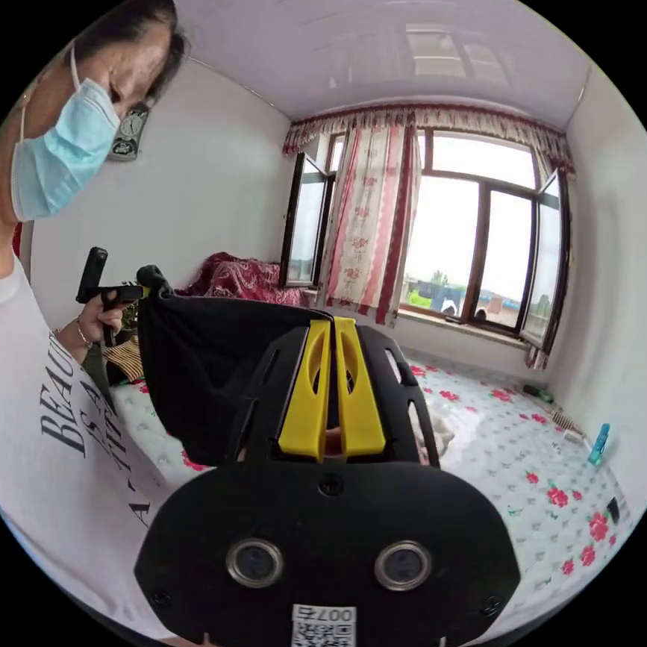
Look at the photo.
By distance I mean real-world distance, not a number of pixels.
the spot at pixel (x=166, y=270) → the spot at pixel (x=341, y=178) length - 1.76 m.
the spot at pixel (x=308, y=291) minus the spot at pixel (x=341, y=178) depth - 0.48 m.
closer to viewer the spot at pixel (x=277, y=180) vs the spot at pixel (x=166, y=270) - The spot at pixel (x=166, y=270).
the spot at pixel (x=487, y=195) depth estimate - 1.36 m.
est. distance the spot at pixel (x=429, y=235) to the spot at pixel (x=277, y=180) - 1.68 m.
the spot at pixel (x=479, y=316) distance from viewpoint - 1.64 m.
the spot at pixel (x=429, y=235) depth (from camera) - 1.72 m.
